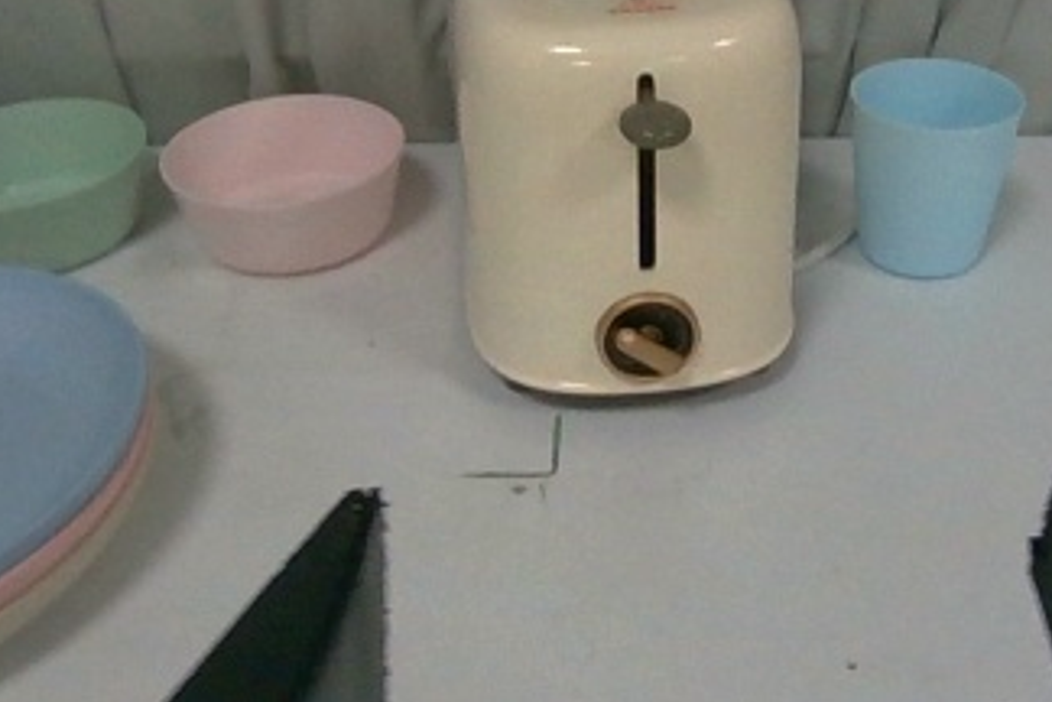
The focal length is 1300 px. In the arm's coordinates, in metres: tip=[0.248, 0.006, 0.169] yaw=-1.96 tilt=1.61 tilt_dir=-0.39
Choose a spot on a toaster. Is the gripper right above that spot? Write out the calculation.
Toaster: pixel (625, 108)
Where the gripper would land: below the image
Gap right in the image ≈ 0.015 m
Gap up in the image ≈ 0.339 m
Image right, in the arm's axes = (cos(yaw), sin(yaw)) = (cos(-1.96), sin(-1.96)) = (-0.379, -0.925)
Image up, in the arm's axes = (-sin(yaw), cos(yaw)) = (0.925, -0.379)
Move = gap right × image right + gap up × image up = 0.015 × (-0.379, -0.925) + 0.339 × (0.925, -0.379) = (0.308, -0.142) m
Goal = tip + move = (0.248, 0.006) + (0.308, -0.142) = (0.556, -0.136) m
Length of the move = √(0.308² + (-0.142)²) = 0.339 m
Lined up (within 0.02 m)? 0.339 ≥ 0.02, so no
